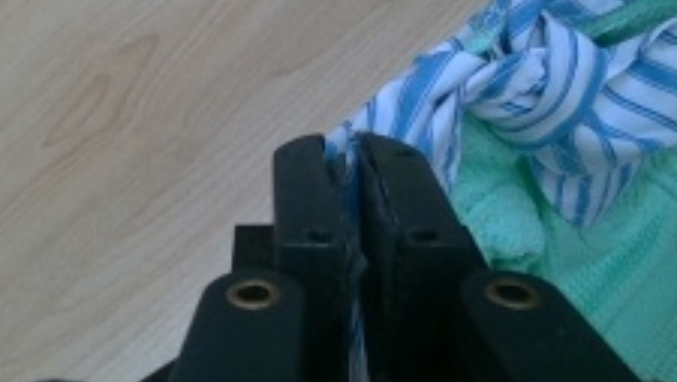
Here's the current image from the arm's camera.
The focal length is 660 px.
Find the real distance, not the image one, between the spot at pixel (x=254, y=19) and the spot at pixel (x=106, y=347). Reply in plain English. A string stretched from the spot at pixel (x=254, y=19) to the spot at pixel (x=106, y=347) would measure 13.6 centimeters.
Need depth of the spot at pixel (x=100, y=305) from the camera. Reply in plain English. The camera depth at the spot at pixel (x=100, y=305) is 21.4 centimeters.
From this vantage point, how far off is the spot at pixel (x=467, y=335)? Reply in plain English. The distance between the lens and the spot at pixel (x=467, y=335) is 7.0 centimeters.
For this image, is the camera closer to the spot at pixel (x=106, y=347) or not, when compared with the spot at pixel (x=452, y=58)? nope
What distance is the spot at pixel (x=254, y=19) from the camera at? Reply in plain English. The distance from the camera to the spot at pixel (x=254, y=19) is 25.8 centimeters.
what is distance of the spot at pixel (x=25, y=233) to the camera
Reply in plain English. From the viewpoint of this photo, the spot at pixel (x=25, y=233) is 22.1 centimeters away.
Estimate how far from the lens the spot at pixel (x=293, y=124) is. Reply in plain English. The estimated depth of the spot at pixel (x=293, y=124) from the camera is 24.2 centimeters.
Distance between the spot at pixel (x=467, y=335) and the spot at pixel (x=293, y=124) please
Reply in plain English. The segment joining the spot at pixel (x=467, y=335) and the spot at pixel (x=293, y=124) has a length of 18.0 centimeters.
